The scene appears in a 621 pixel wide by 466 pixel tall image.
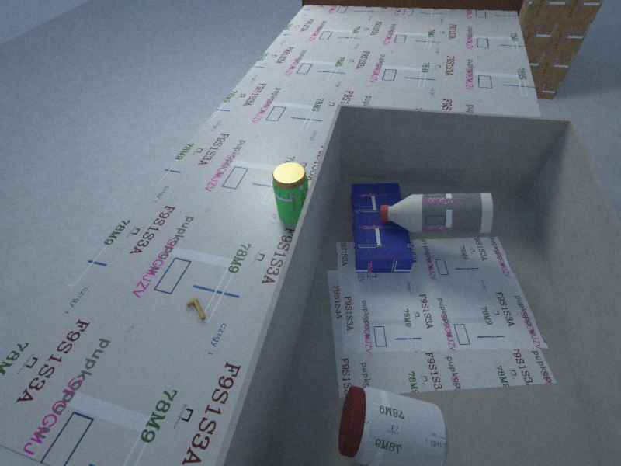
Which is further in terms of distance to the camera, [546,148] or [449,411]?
[546,148]

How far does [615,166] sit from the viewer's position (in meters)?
1.891

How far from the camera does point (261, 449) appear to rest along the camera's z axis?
41.4cm

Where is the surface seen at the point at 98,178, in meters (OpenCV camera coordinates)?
(-1.290, -0.334, 2.101)

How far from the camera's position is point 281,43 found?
127.6 centimetres

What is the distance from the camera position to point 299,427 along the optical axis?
454 millimetres

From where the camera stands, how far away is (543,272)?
581 mm

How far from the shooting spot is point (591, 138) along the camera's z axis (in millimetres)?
2060

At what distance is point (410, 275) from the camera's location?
593mm

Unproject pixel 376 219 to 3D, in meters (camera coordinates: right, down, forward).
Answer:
(0.121, -0.025, 0.627)

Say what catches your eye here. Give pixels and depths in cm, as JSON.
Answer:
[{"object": "hex key", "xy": [197, 307], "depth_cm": 57.3}, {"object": "box", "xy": [376, 234], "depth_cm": 60.4}, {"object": "jar", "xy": [289, 191], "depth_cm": 61.5}]

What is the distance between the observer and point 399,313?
0.549 m

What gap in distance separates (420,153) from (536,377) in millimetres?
425

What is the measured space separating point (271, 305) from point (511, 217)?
524 mm

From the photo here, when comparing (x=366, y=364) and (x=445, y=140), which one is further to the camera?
(x=445, y=140)

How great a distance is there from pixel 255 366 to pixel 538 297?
1.545 feet

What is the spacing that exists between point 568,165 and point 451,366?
1.237 ft

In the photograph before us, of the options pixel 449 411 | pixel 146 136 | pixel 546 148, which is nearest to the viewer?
pixel 449 411
